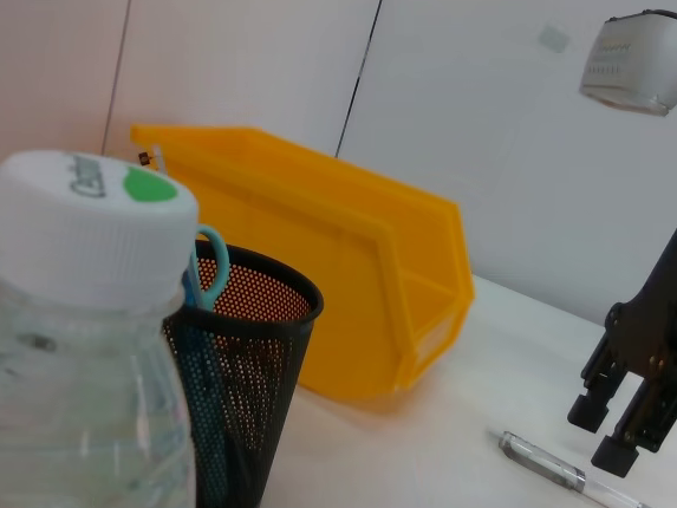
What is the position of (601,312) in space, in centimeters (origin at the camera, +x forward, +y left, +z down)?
(79.4, -28.8, 6.4)

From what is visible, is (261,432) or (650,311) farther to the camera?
(650,311)

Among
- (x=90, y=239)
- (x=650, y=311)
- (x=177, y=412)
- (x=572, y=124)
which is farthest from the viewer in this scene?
(x=572, y=124)

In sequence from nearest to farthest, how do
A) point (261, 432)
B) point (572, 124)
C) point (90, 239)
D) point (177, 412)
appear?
point (90, 239) < point (177, 412) < point (261, 432) < point (572, 124)

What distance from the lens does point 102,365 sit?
0.118m

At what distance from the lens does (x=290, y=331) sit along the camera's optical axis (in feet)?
0.933

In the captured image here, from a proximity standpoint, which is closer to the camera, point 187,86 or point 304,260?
point 304,260

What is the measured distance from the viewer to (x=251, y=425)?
29.8 centimetres

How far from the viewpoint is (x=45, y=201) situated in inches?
4.15

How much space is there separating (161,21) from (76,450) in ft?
1.493

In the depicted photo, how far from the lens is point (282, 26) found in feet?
2.183

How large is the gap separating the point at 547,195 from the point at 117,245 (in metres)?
0.738

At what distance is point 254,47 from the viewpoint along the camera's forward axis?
636 mm

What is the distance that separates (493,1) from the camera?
784 millimetres

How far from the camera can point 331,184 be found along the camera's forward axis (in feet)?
1.761

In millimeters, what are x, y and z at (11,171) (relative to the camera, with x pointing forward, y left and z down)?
(110, 50, -12)

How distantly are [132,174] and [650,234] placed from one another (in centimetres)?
73.4

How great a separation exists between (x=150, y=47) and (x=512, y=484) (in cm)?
38.0

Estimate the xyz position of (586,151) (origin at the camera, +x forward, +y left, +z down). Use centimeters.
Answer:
(77.3, -26.3, -10.8)

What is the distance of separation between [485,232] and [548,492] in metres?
0.445

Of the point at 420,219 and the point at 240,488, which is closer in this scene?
the point at 240,488

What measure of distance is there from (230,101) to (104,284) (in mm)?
545

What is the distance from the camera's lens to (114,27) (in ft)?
1.579
